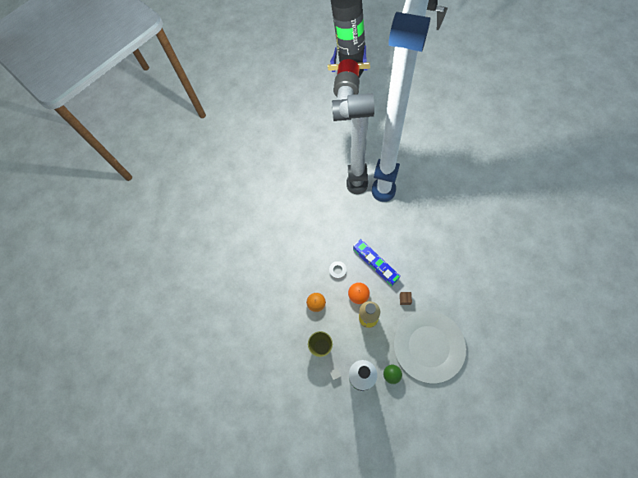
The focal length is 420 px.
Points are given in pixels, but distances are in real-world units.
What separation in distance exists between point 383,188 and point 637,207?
34.03 inches

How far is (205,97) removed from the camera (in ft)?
5.707

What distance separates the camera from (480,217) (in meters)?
1.470

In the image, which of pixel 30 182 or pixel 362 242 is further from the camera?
pixel 30 182

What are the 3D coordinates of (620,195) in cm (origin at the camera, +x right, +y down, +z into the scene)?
(104.0, -15.0, 146.4)

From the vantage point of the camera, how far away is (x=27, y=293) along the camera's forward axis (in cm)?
148.7

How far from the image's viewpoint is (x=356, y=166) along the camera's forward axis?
4.495 feet

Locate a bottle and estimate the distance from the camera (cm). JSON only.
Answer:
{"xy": [362, 375], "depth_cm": 102.7}

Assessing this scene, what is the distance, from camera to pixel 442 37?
1767 millimetres

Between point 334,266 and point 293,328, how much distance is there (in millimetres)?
244

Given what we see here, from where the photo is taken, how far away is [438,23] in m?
1.347

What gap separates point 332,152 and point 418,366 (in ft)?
2.692

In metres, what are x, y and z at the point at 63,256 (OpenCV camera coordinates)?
(-0.921, 0.062, 1.528)

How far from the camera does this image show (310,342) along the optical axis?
1.300 m

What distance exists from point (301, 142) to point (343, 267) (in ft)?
1.757

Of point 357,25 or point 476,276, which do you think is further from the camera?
point 476,276

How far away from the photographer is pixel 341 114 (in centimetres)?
118.3

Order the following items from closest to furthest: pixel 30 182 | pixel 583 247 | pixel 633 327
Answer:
1. pixel 633 327
2. pixel 583 247
3. pixel 30 182

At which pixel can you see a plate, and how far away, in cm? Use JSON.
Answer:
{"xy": [429, 347], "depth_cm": 132.5}
